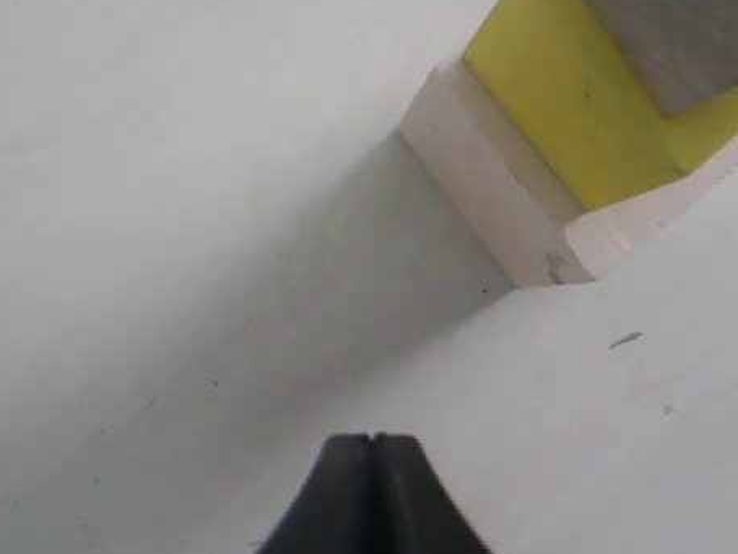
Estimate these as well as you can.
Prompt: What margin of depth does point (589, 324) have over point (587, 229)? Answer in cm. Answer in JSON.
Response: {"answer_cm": 8.2}

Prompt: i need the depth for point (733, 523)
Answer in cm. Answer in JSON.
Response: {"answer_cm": 31.9}

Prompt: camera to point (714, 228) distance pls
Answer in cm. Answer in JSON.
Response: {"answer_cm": 32.4}

